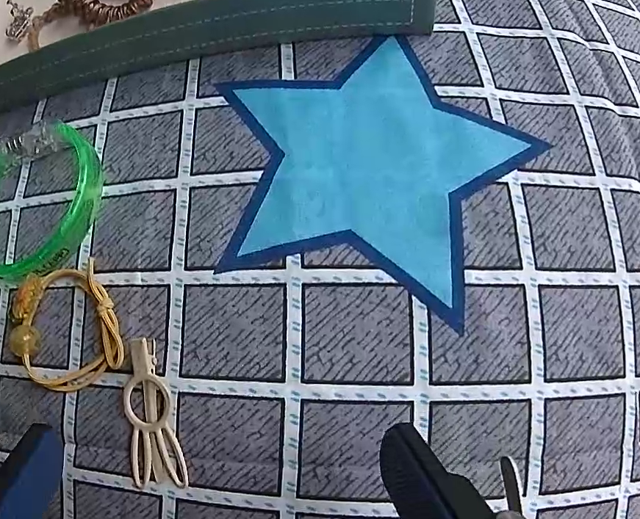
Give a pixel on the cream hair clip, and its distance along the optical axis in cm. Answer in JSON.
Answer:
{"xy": [151, 418], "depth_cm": 14.4}

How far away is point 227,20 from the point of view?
0.560ft

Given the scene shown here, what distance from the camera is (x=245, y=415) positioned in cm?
14.5

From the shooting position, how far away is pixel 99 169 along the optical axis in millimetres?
173

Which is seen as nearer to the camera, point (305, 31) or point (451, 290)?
point (451, 290)

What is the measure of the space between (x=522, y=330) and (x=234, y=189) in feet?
0.388

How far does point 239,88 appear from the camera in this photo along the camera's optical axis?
18.5 cm

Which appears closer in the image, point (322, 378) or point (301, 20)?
point (322, 378)

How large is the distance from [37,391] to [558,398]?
7.87 inches

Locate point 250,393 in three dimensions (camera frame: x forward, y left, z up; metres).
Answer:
(0.147, 0.023, -0.045)

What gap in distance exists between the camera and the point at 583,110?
170 millimetres

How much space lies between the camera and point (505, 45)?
0.184 meters

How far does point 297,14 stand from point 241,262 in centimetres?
10.9

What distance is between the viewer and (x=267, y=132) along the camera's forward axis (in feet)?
0.580

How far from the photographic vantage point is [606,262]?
152 mm

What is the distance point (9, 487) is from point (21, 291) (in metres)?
0.110

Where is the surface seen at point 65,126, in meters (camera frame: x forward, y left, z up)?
(0.170, 0.108, 0.062)

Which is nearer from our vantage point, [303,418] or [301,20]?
[303,418]
